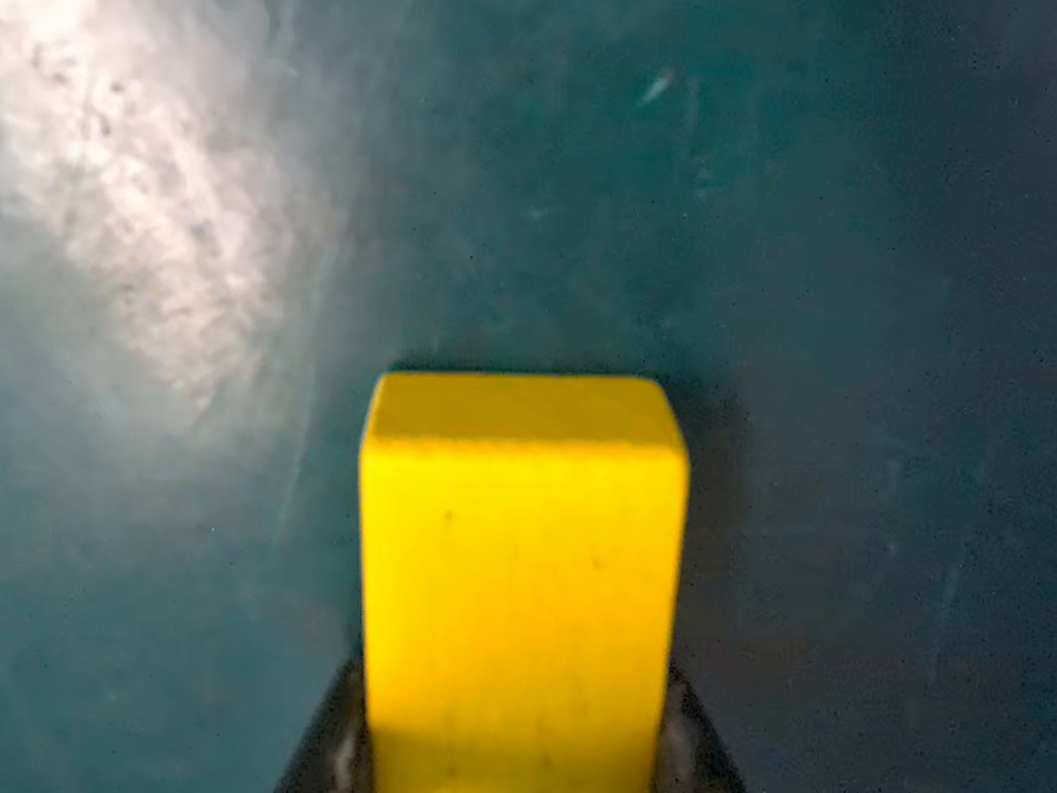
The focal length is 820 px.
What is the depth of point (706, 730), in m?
0.09
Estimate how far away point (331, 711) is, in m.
0.09
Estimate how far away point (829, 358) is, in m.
0.08
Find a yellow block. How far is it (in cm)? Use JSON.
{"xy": [520, 474], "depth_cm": 7.1}
